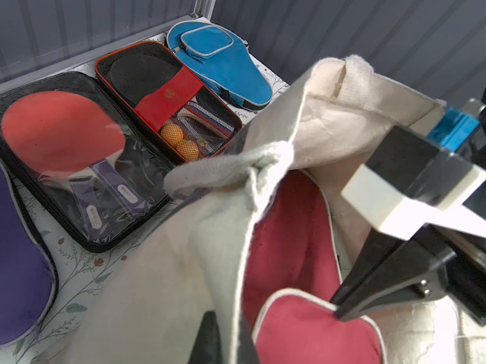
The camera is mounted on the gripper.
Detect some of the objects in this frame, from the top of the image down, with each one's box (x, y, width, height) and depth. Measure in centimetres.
1. black red paddle case: [96, 41, 147, 123]; 47.5 cm
2. red ping pong paddle: [1, 91, 124, 99]; 38.4 cm

